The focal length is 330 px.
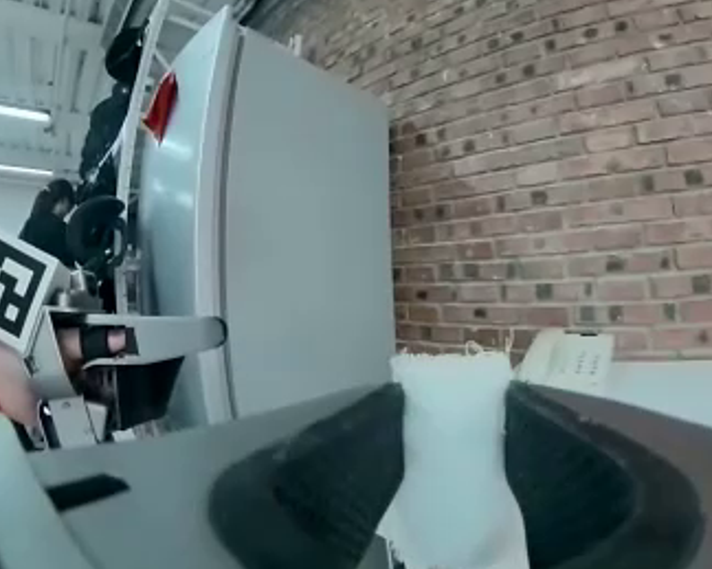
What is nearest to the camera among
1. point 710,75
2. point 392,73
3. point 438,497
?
point 438,497

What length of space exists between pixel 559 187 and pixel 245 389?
0.793 metres

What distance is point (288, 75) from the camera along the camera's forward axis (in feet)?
2.210

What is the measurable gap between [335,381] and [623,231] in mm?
742

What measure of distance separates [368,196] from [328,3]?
1.088 meters

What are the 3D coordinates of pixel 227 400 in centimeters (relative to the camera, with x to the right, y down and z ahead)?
(-23.5, 20.9, 61.2)

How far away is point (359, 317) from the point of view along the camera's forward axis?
0.866 m

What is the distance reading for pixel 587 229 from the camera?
613 mm

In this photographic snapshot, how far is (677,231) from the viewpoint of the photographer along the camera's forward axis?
471mm

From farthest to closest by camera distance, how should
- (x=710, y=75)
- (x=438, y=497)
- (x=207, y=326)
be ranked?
1. (x=710, y=75)
2. (x=207, y=326)
3. (x=438, y=497)

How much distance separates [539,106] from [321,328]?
752 mm

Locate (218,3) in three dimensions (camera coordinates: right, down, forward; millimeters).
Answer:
(-918, -1557, 1558)

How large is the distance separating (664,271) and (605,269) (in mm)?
132

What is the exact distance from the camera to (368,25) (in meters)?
1.050

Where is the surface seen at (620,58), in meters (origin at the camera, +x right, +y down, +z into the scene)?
(0.585, -0.518, 0.487)

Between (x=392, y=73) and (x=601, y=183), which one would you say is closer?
(x=601, y=183)

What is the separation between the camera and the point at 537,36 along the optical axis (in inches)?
24.50

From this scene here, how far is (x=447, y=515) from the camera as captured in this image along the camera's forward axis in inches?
4.58

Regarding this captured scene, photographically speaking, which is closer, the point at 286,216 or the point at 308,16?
the point at 286,216

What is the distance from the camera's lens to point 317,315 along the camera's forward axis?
2.524 ft

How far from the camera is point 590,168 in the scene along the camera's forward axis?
58.9 centimetres

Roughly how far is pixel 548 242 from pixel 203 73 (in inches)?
32.59

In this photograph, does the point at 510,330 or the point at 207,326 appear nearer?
the point at 207,326
